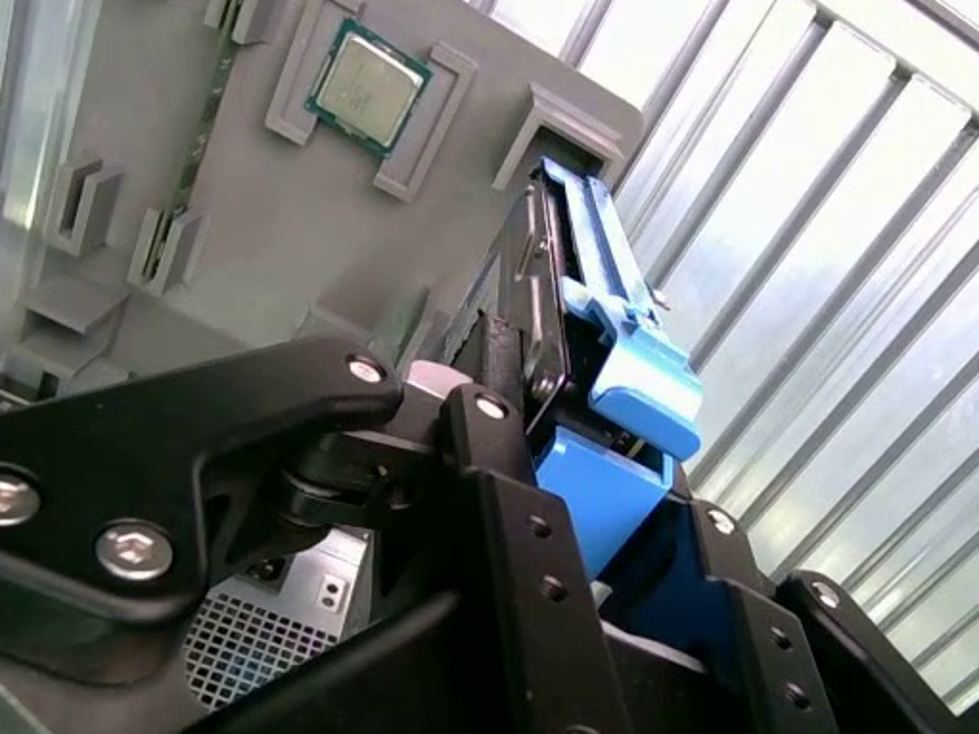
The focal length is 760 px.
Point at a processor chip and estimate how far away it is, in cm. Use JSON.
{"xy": [370, 85], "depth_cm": 28.8}
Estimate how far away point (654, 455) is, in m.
0.135
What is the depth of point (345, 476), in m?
0.104
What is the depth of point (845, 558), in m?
0.423
